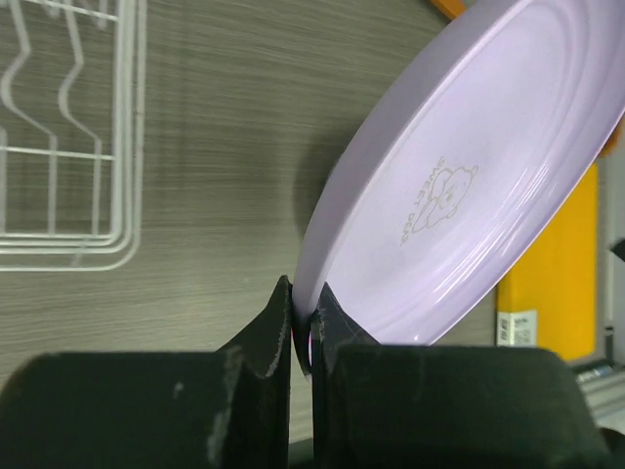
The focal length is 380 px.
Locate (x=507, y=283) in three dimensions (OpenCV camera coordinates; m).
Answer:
(0.262, 0.064, 0.515)

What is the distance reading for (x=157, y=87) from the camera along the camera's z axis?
0.333m

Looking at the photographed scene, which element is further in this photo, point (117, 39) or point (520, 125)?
point (117, 39)

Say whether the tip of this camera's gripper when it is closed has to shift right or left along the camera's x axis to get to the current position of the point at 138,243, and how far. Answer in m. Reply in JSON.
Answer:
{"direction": "left", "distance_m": 0.148}

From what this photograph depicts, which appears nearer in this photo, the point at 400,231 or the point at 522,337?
the point at 400,231

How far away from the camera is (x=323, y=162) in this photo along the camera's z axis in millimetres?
405

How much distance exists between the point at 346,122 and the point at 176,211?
20.1 centimetres

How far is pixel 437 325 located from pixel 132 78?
310 mm

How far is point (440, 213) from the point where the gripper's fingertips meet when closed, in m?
0.077

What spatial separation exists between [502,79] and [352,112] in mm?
289

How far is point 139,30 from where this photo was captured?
1.065 ft

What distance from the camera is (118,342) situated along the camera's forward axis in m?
0.324

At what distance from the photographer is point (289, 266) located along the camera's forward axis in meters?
0.391

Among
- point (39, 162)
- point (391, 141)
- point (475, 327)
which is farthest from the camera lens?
point (475, 327)

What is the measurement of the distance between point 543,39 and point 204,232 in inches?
11.47

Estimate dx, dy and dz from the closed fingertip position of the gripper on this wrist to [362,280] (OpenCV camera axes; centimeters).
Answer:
(2.5, 0.1, 2.1)

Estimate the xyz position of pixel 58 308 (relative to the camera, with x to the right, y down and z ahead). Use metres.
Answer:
(-0.205, 0.057, 0.304)

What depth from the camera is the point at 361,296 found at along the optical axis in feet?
0.577

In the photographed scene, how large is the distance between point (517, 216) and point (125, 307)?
306 mm

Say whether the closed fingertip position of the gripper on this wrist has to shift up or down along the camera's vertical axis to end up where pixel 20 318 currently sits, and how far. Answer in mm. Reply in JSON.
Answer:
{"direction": "down", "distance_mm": 45}

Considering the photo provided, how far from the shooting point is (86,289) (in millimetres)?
313

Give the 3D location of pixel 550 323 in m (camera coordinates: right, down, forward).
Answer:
(0.348, 0.128, 0.557)

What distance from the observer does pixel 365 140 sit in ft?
0.322

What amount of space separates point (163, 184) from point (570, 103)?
29.9cm

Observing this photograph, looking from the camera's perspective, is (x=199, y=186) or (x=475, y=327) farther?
(x=475, y=327)

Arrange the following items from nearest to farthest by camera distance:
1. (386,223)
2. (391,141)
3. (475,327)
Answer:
(391,141), (386,223), (475,327)

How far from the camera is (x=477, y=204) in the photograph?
0.199 meters
